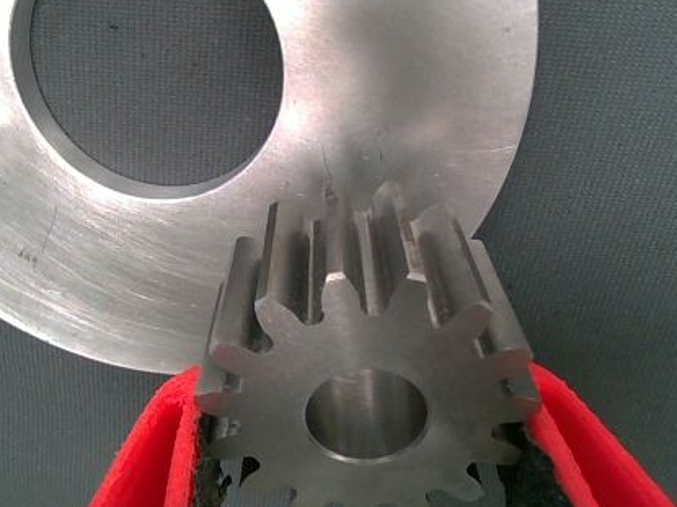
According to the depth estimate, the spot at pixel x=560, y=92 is 117mm from the camera.
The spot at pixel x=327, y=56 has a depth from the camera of 108mm.
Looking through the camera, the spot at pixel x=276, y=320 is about 72mm away.
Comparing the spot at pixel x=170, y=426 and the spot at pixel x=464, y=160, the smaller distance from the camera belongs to the spot at pixel x=170, y=426.
